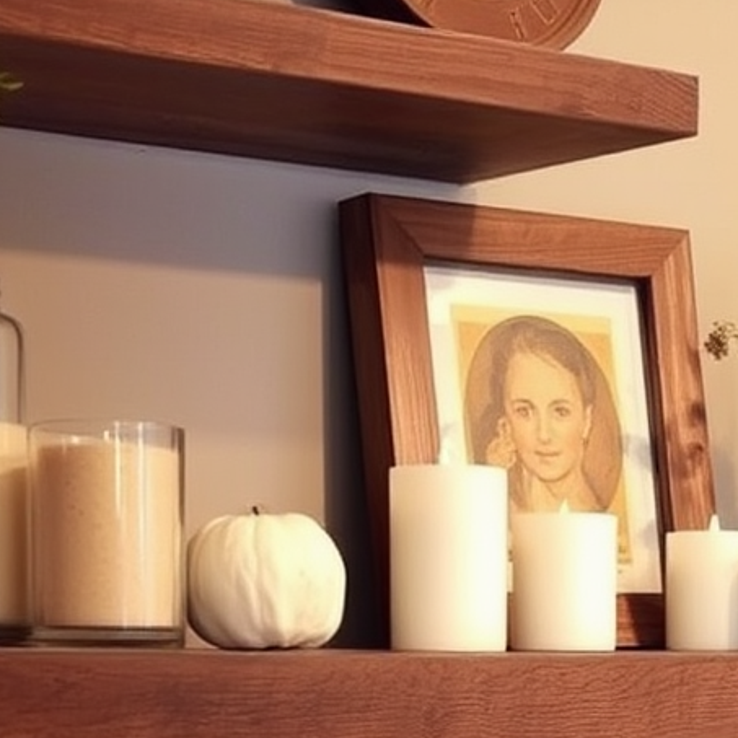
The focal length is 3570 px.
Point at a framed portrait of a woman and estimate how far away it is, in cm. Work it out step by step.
Position in the image: (533, 369)
Edge pixels: (344, 204), (704, 520)
Size in the image = √((704 - 344)² + (520 - 204)²) = 479 px
True size ≈ 26.6 cm
Depth = focal length · true size / size in the image = 3570 · 26.6 / 479 = 198.3 cm
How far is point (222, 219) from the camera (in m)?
1.92
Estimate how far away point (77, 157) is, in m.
1.86
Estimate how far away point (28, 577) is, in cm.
178.2
